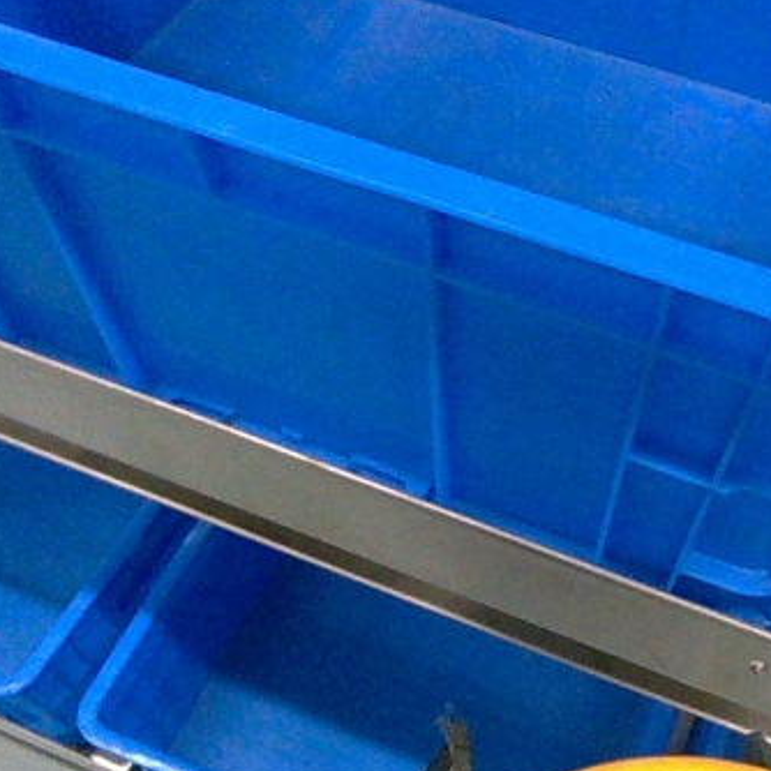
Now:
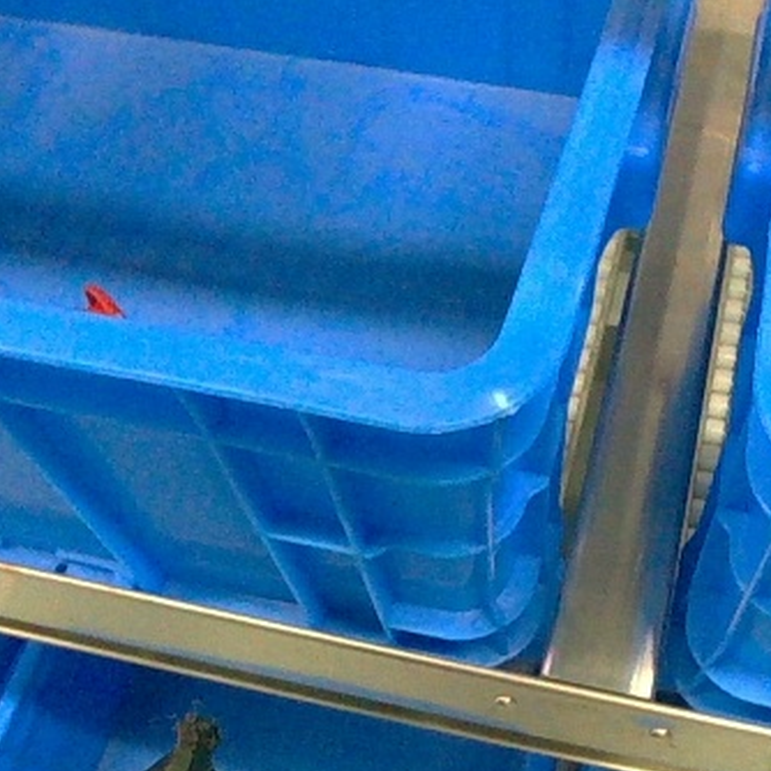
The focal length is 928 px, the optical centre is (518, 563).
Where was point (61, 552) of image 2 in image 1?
[355, 457]
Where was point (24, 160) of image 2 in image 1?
[322, 99]
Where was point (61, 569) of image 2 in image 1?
[357, 475]
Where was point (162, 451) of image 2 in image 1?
[579, 356]
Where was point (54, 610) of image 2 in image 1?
[322, 511]
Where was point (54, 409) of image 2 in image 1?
[507, 298]
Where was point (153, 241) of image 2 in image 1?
hidden
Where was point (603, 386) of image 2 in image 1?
out of view
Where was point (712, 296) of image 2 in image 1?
out of view
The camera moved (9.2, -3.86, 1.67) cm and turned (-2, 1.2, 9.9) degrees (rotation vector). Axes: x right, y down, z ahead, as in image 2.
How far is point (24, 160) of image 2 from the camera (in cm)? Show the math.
Match in image 1: (322, 99)
Lens distortion: small
With the camera's turn undone = (322, 99) rotated by (2, -1.2, -9.9) degrees = (216, 99)
Shift in x = 216 - 24 = 192 px
Pixels from centre = 216 - 518 = -302 px
Depth = (focal length * move right - pixels from centre * move ahead) / shift = (928 * 9.2 - (-302) * 1.67) / 192 = (8537.6 - (-504.34)) / 192 = 9041.94 / 192 = 47.1 cm
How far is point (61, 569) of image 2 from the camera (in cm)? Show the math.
Match in image 1: (357, 475)
Lens distortion: small
With the camera's turn undone = (357, 475) rotated by (2, -1.2, -9.9) degrees = (321, 473)
Shift in x = 321 - 61 = 260 px
Pixels from centre = 321 - 518 = -197 px
Depth = (focal length * move right - pixels from centre * move ahead) / shift = (928 * 9.2 - (-197) * 1.67) / 260 = (8537.6 - (-328.99)) / 260 = 8866.59 / 260 = 34.1 cm
